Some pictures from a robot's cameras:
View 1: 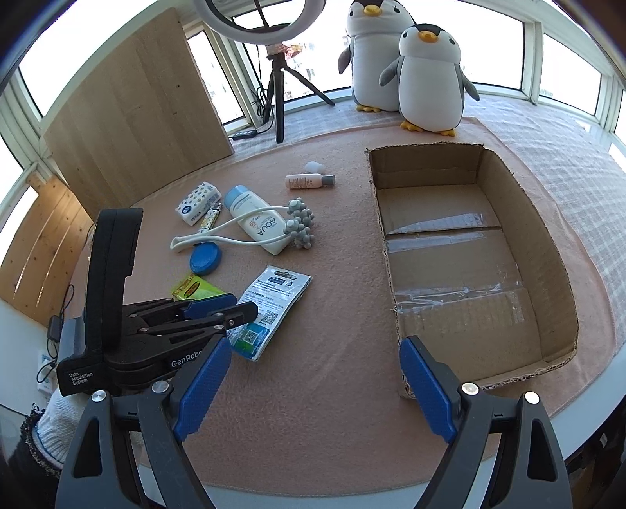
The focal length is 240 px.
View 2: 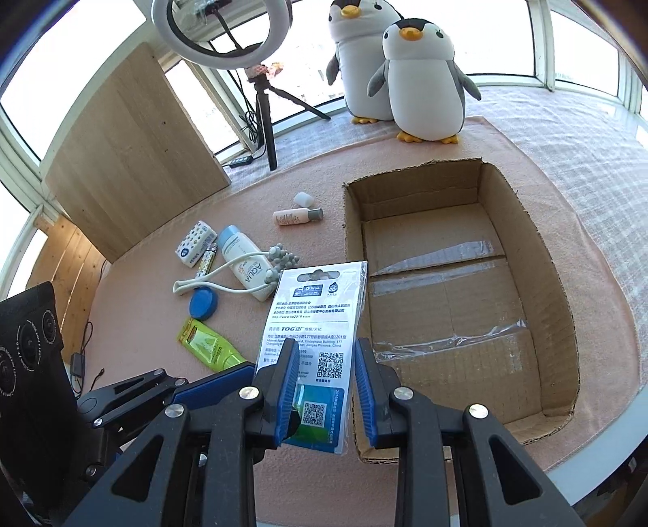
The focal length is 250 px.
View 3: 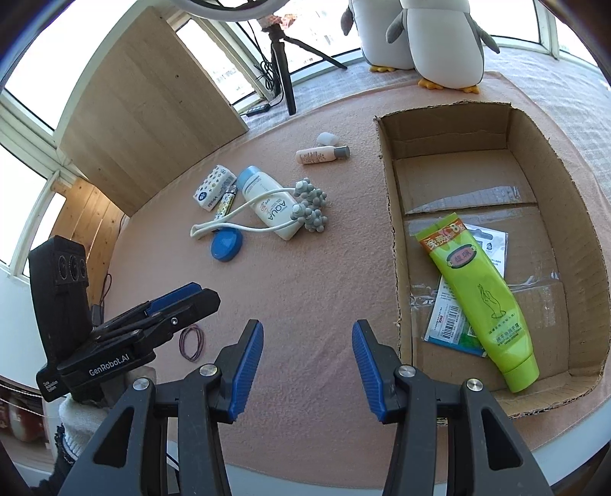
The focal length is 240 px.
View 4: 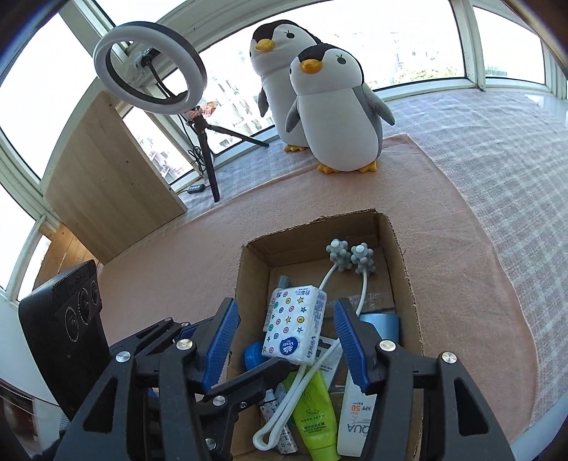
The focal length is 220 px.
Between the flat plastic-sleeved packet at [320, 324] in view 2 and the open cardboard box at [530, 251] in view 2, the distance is 20 centimetres.
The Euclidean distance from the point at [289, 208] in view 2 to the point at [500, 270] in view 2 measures 30 centimetres.
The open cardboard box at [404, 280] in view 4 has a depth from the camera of 17 centimetres.
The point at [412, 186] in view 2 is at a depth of 25 centimetres.
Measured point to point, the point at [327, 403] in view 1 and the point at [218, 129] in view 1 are 53 centimetres apart.
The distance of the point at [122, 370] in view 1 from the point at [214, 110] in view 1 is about 51 centimetres.
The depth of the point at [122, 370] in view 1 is 9 centimetres.
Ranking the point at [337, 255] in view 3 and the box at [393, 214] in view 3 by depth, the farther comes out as the point at [337, 255] in view 3.
